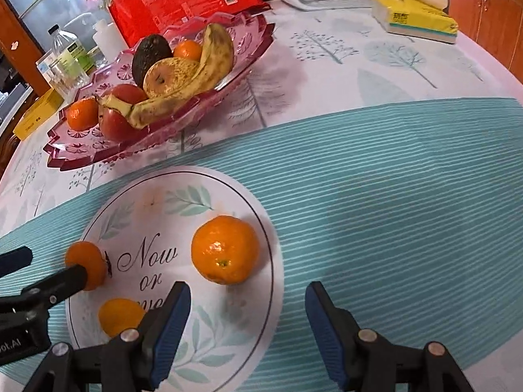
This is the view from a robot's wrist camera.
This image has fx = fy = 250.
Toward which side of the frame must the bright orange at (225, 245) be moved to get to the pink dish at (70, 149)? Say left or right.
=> left
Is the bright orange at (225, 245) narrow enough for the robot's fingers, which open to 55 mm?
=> yep
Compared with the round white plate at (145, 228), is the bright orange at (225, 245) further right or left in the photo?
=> right
